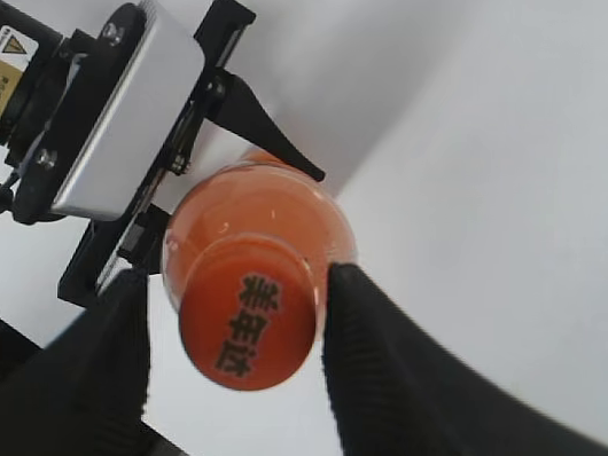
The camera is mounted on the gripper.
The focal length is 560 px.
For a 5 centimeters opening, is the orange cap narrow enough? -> yep
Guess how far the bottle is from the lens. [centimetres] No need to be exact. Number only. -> 12
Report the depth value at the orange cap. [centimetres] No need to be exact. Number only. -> 11
